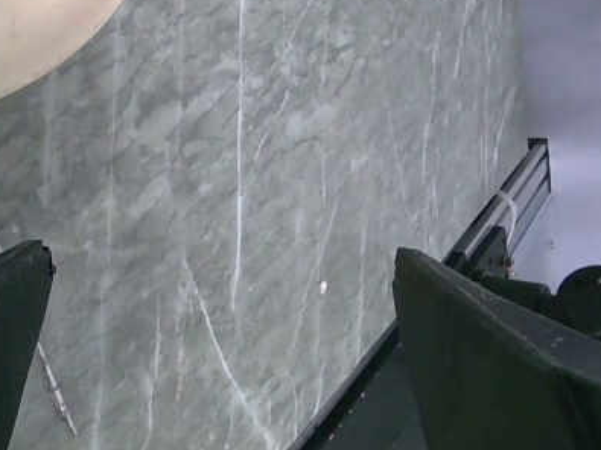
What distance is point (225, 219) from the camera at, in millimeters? About 288 mm.
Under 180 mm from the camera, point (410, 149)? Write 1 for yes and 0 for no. 0
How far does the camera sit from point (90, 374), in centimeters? About 23.2 cm.
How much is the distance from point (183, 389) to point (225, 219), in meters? About 0.082 m.
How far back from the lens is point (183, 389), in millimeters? About 276 mm.
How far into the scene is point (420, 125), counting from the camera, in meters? About 0.457 m.
